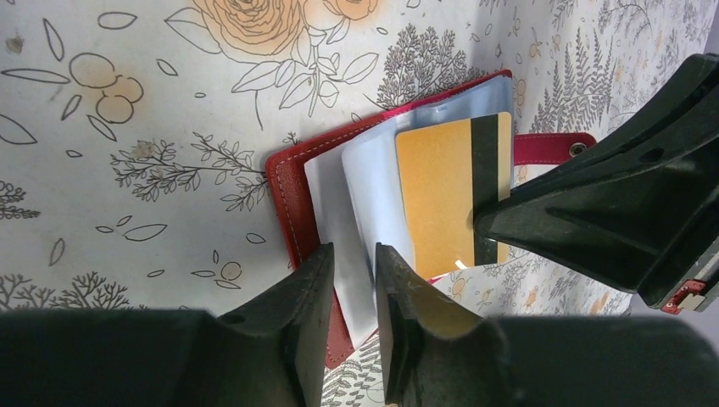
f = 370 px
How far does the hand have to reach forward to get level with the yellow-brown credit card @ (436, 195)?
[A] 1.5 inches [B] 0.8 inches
[A] 1.5 inches
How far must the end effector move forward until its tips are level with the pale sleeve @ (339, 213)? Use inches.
0.6 inches
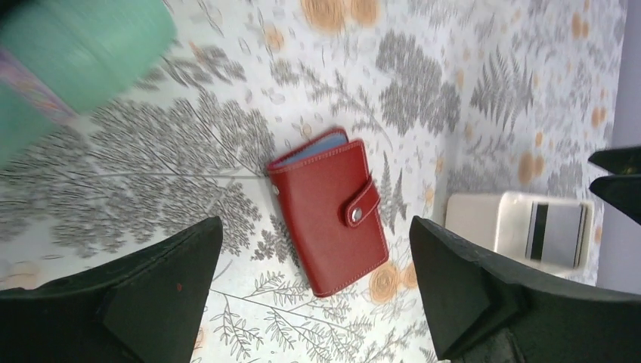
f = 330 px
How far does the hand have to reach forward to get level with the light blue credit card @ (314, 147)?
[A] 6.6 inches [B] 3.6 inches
[B] 3.6 inches
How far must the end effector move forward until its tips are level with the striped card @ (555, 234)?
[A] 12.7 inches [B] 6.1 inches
[B] 6.1 inches
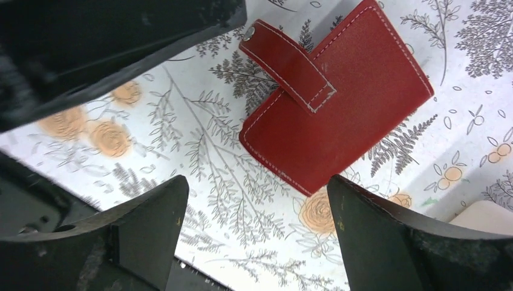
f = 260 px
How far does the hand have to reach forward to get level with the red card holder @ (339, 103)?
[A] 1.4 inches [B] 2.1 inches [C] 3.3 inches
[A] 1.4 inches
